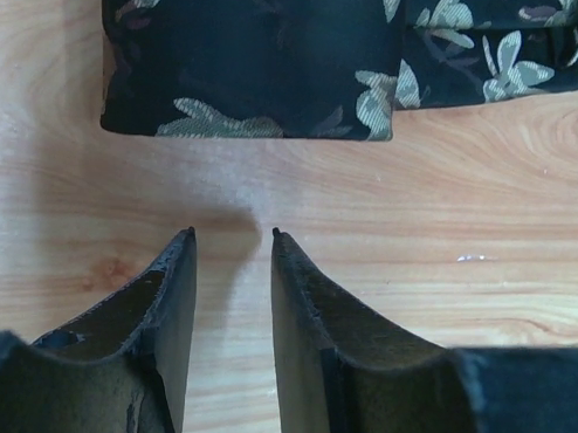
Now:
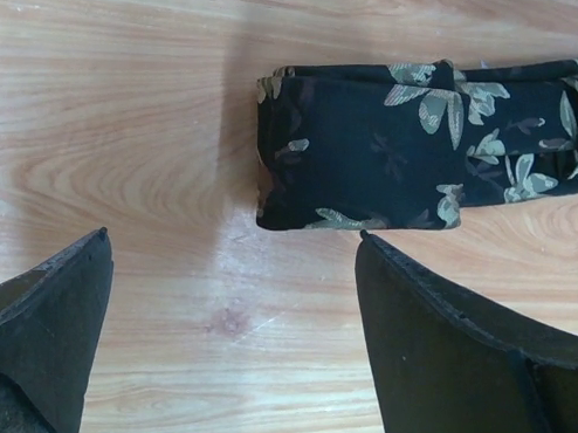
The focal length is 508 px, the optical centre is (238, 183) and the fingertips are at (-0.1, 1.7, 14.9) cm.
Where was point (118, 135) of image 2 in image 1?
out of view
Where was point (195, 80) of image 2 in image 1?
out of view
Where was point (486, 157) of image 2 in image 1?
[448, 32]
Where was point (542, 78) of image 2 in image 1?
out of view
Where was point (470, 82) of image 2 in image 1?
out of view
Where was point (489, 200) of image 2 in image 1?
[464, 98]
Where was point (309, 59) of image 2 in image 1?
out of view
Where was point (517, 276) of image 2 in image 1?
[514, 207]
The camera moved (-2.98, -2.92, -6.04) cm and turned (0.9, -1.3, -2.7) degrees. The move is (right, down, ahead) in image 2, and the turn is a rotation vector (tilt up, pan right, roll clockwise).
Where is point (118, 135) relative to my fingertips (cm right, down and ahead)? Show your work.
Match in image 1: out of view, so can't triangulate
Depth by eye: about 18.6 cm
Right of the camera = (x - centre x) * depth / focal length = (118 - 238) * 18.6 / 508 = -4.4 cm
Down from the camera = (y - centre y) * depth / focal length = (135 - 183) * 18.6 / 508 = -1.8 cm
Offset = (right, down, depth) - fingertips = (-4.4, -1.8, 18.6) - (-0.1, 1.7, 14.9) = (-4.3, -3.5, 3.7) cm
Is that point where the fingertips would close? no
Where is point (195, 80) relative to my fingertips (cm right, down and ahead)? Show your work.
Match in image 1: out of view, so can't triangulate
Depth by eye: about 19.1 cm
Right of the camera = (x - centre x) * depth / focal length = (195 - 238) * 19.1 / 508 = -1.6 cm
Down from the camera = (y - centre y) * depth / focal length = (80 - 183) * 19.1 / 508 = -3.9 cm
Offset = (right, down, depth) - fingertips = (-1.6, -3.9, 19.1) - (-0.1, 1.7, 14.9) = (-1.5, -5.6, 4.2) cm
Is that point where the fingertips would close? no
